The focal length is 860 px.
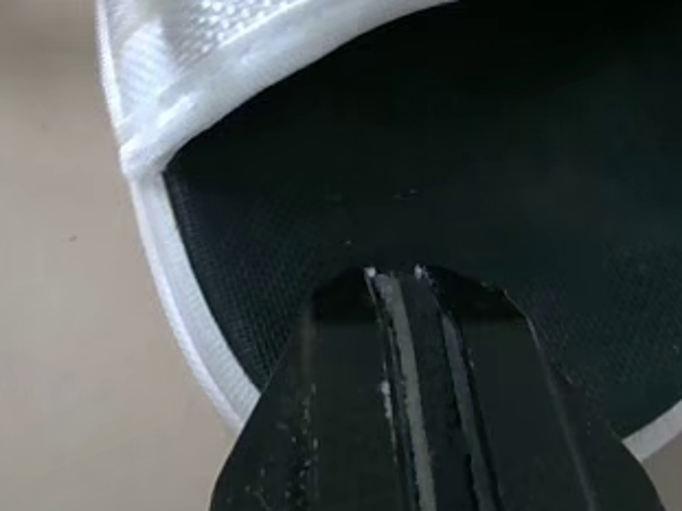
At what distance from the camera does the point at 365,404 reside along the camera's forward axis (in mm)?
65

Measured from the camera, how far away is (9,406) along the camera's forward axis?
115 mm

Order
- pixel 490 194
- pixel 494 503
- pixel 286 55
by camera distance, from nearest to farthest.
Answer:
pixel 494 503, pixel 286 55, pixel 490 194

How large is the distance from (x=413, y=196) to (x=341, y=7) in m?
0.03

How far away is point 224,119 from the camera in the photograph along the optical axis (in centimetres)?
11.1

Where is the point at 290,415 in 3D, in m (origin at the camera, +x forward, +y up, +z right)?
(0.065, -0.012, -0.004)

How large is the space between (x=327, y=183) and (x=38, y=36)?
0.220 feet

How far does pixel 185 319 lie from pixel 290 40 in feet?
0.13

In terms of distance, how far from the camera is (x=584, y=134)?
12.3 centimetres

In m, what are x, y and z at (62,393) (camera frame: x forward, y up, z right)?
(0.115, -0.019, -0.038)

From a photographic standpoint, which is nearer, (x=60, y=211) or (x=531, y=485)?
(x=531, y=485)

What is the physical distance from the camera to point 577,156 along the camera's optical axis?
0.12 m

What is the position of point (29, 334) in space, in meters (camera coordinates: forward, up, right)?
(0.119, -0.011, -0.043)

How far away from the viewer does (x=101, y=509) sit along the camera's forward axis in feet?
0.36

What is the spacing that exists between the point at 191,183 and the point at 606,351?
5.5 centimetres

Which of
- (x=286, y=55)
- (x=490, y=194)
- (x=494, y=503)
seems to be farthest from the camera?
(x=490, y=194)

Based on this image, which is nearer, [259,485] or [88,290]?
[259,485]

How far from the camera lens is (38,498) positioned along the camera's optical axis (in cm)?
11.0

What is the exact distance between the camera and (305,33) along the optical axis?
3.49 inches

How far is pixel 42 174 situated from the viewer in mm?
131

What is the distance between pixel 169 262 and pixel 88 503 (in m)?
0.03

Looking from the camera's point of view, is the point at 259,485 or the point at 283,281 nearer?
the point at 259,485

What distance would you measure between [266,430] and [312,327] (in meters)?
0.01
